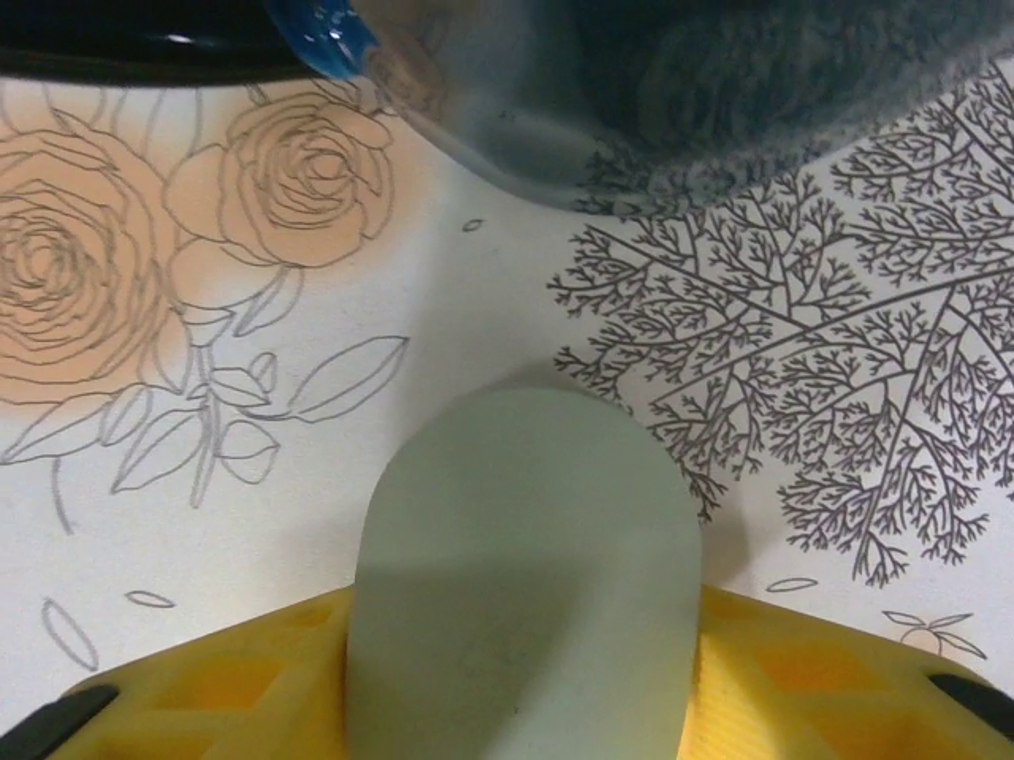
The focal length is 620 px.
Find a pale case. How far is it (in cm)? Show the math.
Pixel: (523, 539)
Edges: (357, 572), (701, 572)
Apparent size = 701 − 357 = 344 px
Real size ≈ 4.0 cm
Distance = focal length × real size ÷ apparent size = 620 × 4.0 ÷ 344 = 7.2 cm
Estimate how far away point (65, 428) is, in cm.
9.4
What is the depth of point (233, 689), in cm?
7.2
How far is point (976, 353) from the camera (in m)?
0.095
